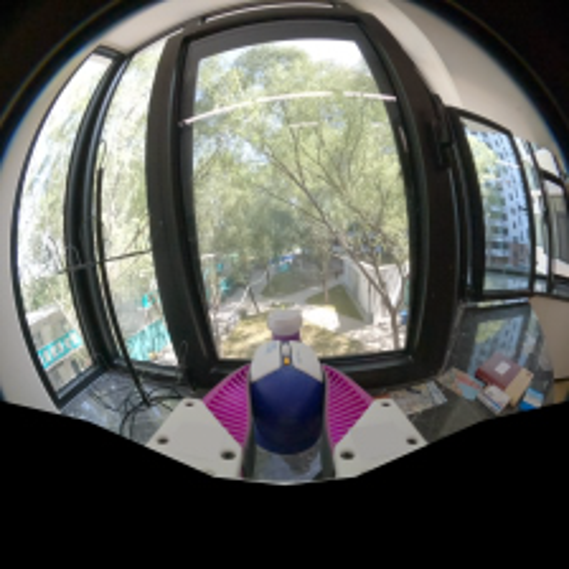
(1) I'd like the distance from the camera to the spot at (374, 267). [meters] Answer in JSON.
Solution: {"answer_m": 0.495}
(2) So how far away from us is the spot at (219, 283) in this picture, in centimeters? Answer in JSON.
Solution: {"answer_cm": 53.8}
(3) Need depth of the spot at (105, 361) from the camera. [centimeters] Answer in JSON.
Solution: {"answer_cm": 62.9}
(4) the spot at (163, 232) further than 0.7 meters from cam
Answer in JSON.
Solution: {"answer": false}
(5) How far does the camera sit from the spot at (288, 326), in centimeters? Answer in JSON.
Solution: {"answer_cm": 38.6}
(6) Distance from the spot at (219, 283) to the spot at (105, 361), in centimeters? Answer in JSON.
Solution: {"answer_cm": 65.9}
